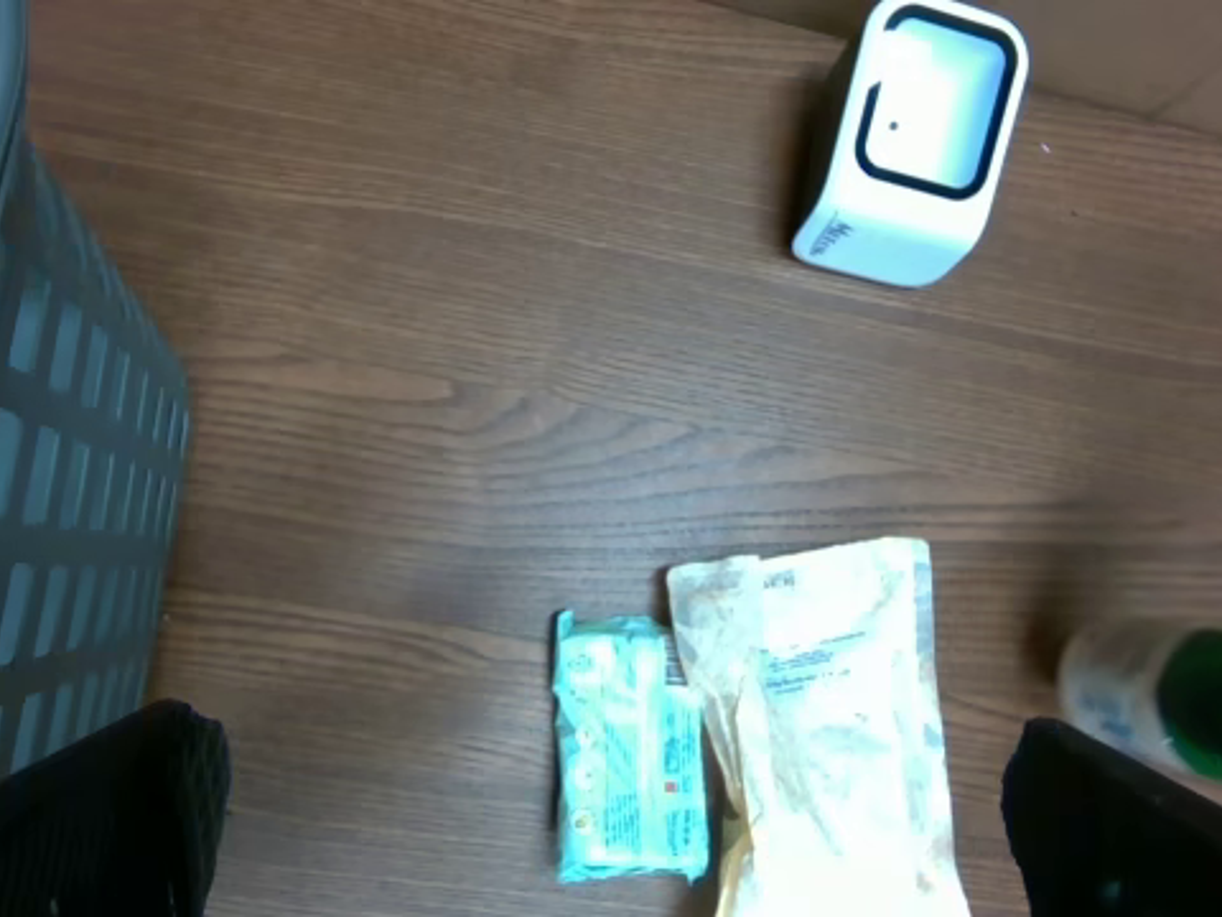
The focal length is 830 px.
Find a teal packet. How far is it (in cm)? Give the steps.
Position in the image: (632, 829)
Endpoints: (557, 748), (697, 744)
Span in pixels = √((697 − 557)² + (748 − 744)²) = 140 px
Actual span ≈ 6.7 cm
Depth = focal length × actual span ÷ span in pixels = 830 × 6.7 ÷ 140 = 39.7 cm
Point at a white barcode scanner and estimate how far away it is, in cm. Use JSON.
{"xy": [925, 85], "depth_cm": 41.4}
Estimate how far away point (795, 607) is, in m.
0.423
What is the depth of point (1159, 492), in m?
0.492
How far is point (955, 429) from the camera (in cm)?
47.5
